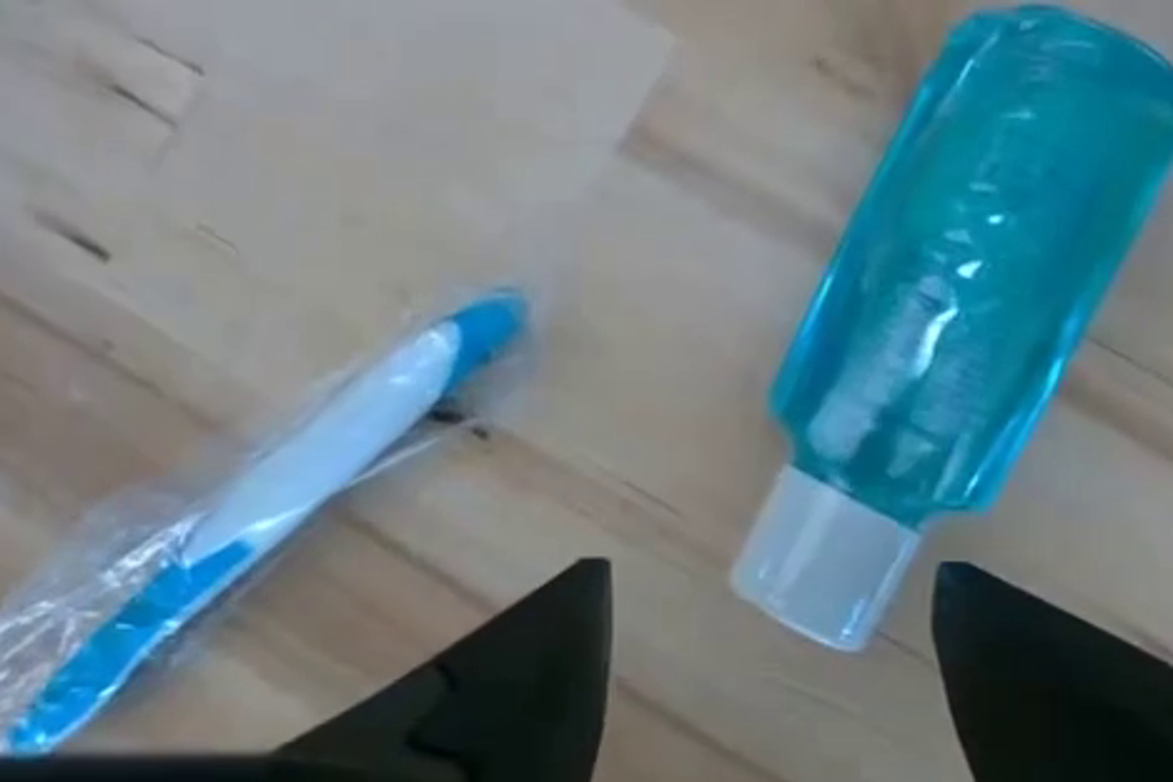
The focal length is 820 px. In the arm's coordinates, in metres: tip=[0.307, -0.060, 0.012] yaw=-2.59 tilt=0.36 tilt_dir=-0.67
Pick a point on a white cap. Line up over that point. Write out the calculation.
White cap: pixel (828, 557)
Where the gripper would land: (776, 585)
Offset right in the picture: about 0.007 m
Offset up in the picture: about 0.004 m
Picture right, in the arm's axes = (cos(yaw), sin(yaw)) = (cos(-2.59), sin(-2.59)) = (-0.852, -0.524)
Picture up, in the arm's axes = (-sin(yaw), cos(yaw)) = (0.524, -0.852)
Move = offset right * picture right + offset up * picture up = 0.007 * (-0.852, -0.524) + 0.004 * (0.524, -0.852) = (-0.004, -0.007) m
Goal = tip + move = (0.307, -0.060) + (-0.004, -0.007) = (0.303, -0.067) m
Length of the move = sqrt((-0.004)^2 + (-0.007)^2) = 0.008 m
Already lined up (within 0.02 m)? 0.008 < 0.02, so yes
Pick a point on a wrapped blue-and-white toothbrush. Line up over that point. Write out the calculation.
Wrapped blue-and-white toothbrush: pixel (274, 512)
Where the gripper would land: (776, 585)
Offset right in the picture: about -0.083 m
Offset up in the picture: about 0.008 m
Picture right, in the arm's axes = (cos(yaw), sin(yaw)) = (cos(-2.59), sin(-2.59)) = (-0.852, -0.524)
Picture up, in the arm's axes = (-sin(yaw), cos(yaw)) = (0.524, -0.852)
Move = offset right * picture right + offset up * picture up = -0.083 * (-0.852, -0.524) + 0.008 * (0.524, -0.852) = (0.075, 0.037) m
Goal = tip + move = (0.307, -0.060) + (0.075, 0.037) = (0.382, -0.023) m
Length of the move = sqrt(0.075^2 + 0.037^2) = 0.084 m
Already lined up (within 0.02 m)? 0.084 >= 0.02, so no
